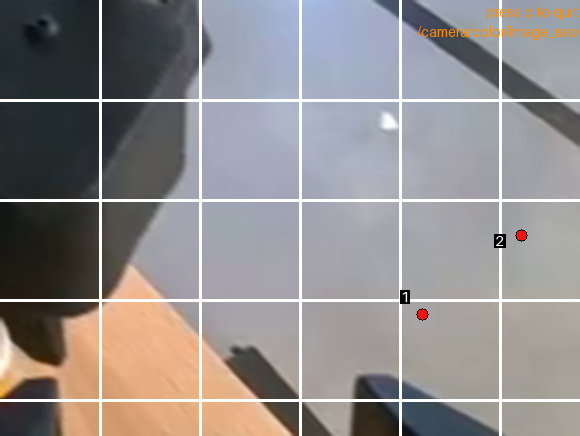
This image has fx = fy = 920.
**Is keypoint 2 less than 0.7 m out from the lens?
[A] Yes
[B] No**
[B] No

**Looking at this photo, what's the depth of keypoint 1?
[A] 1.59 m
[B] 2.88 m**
[A] 1.59 m

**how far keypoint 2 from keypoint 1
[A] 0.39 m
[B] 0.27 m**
[B] 0.27 m

